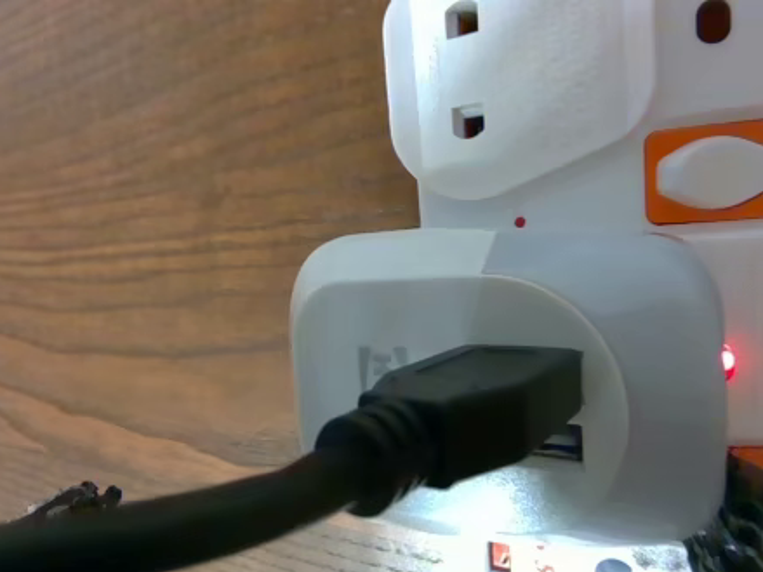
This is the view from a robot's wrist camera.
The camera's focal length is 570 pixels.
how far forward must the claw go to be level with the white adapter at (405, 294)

5mm

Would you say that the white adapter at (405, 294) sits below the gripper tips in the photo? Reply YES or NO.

NO

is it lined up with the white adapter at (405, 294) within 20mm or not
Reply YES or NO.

NO

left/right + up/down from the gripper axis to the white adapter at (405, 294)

right: 5mm, up: 38mm

